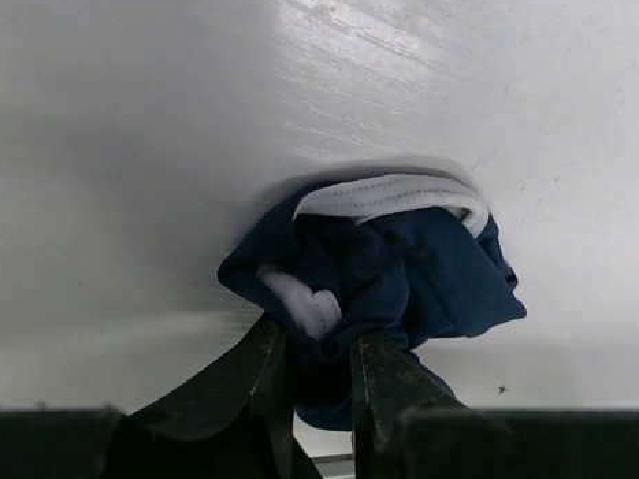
Seen from the camera, the bunched navy underwear at (409,273) lies at a depth of 5.7in.
The spot at pixel (249,170) has a depth from the camera of 4.7in.
In the real scene, the bunched navy underwear at (409,273) and the spot at pixel (567,164) are separated by 2.1in, point to point.
Looking through the camera, the spot at pixel (44,330) is about 5.6in away.
